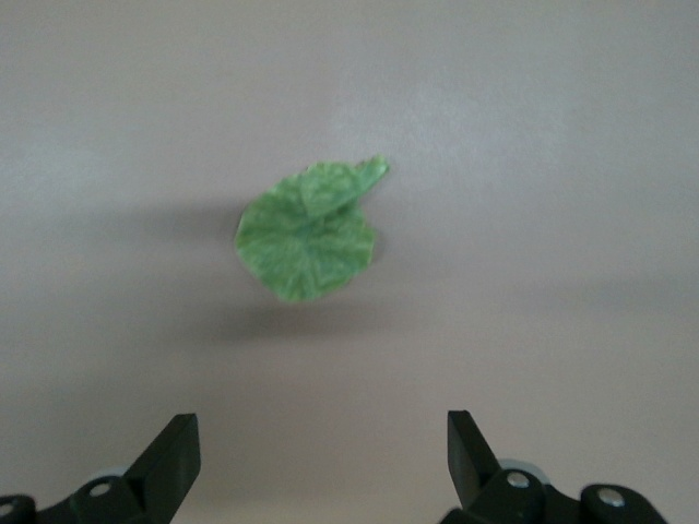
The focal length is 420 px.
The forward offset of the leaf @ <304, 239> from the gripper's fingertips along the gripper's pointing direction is 21.6 centimetres.
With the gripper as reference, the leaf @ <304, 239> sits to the left.
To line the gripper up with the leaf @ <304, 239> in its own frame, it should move 2.9 centimetres left and 5.6 centimetres up.
